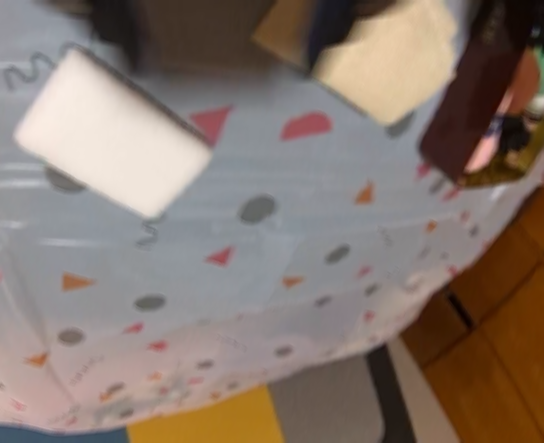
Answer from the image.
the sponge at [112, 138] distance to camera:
146 mm.
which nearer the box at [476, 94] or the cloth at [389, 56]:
The cloth.
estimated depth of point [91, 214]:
197 mm.
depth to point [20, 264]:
198 mm.
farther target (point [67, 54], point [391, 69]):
Point [391, 69].
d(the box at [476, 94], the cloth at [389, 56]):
113 mm.
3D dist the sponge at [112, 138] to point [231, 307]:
257 mm.
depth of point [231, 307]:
362 mm.
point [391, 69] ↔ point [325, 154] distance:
88 mm.
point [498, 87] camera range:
196 mm.
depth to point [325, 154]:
242 mm.
